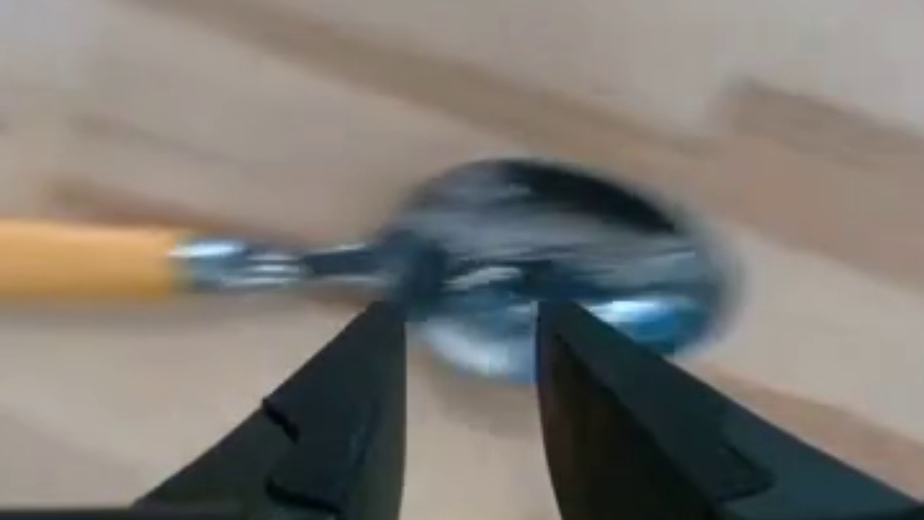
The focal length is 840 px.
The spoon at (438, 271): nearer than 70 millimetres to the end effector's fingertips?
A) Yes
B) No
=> A
